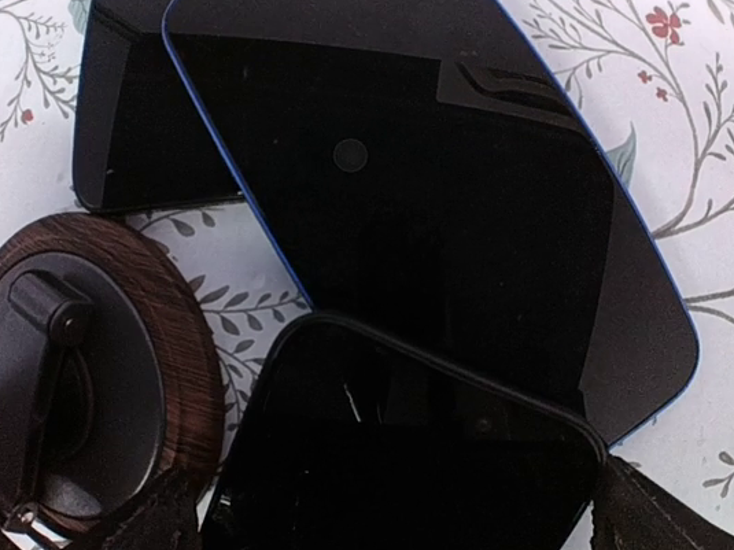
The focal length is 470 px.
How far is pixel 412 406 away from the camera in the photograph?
9.2 cm

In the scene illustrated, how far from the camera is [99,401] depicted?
0.320 feet

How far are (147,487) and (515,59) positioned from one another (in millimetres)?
120

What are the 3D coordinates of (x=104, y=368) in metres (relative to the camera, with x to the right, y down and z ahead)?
(-0.063, 0.023, 0.098)

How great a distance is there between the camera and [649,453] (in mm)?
97

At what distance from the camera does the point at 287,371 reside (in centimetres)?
9.5

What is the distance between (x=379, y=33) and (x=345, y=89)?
0.015m

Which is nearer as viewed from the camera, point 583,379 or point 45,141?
point 583,379

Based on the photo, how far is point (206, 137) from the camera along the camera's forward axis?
0.102m

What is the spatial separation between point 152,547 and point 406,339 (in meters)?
0.069

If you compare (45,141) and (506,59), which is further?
(45,141)

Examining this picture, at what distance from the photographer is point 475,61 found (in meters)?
0.091

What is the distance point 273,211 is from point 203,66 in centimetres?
3.8

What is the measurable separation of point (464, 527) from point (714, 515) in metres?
0.076

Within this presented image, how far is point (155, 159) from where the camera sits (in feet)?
0.340

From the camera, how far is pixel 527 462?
0.089 metres

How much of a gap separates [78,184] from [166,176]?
2.8 centimetres

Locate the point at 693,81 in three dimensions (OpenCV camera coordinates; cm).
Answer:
(9.2, -5.4, 10.2)

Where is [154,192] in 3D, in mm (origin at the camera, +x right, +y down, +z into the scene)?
(-51, -19, 104)

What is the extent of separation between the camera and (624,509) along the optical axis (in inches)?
3.04
